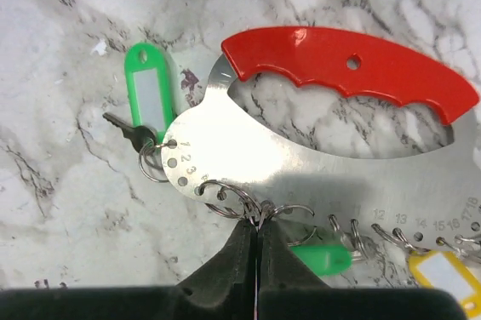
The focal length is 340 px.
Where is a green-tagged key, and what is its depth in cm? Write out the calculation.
Pixel: (146, 72)
Opposite edges: (142, 42), (154, 131)
Size in pixels = √((154 - 142)² + (131 - 42)²) = 90 px
Real size ≈ 4.2 cm
Distance = focal length · real size / size in pixels = 340 · 4.2 / 90 = 15.9 cm
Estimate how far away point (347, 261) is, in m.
0.16
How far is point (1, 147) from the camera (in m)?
0.17
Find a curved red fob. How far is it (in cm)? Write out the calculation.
Pixel: (396, 74)
Opposite edges: (225, 40), (478, 95)
Size in pixels = √((478 - 225)² + (95 - 40)²) = 259 px
Real size ≈ 11.6 cm
Distance = focal length · real size / size in pixels = 340 · 11.6 / 259 = 15.2 cm
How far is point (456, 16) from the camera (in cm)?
15.0
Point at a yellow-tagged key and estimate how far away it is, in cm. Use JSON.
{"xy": [438, 270], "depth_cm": 16.7}
